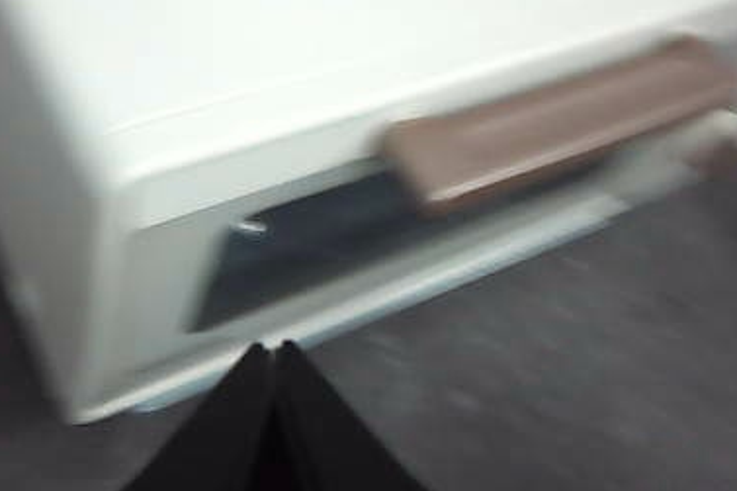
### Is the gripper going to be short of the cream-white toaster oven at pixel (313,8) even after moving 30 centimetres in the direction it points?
nope

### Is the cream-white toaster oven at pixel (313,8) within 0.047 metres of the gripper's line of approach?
yep

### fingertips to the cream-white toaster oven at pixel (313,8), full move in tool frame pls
right 1.0 centimetres, then up 2.2 centimetres, then forward 13.8 centimetres

